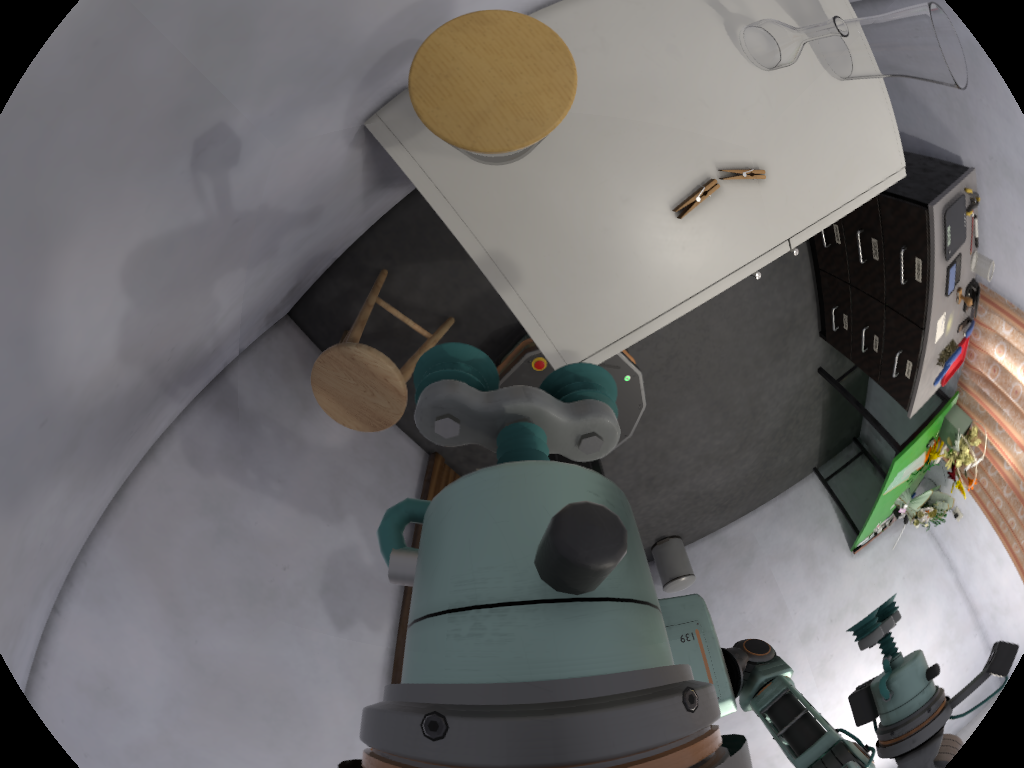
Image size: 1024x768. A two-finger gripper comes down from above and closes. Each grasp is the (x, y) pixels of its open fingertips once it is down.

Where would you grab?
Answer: [[808, 15], [825, 48]]

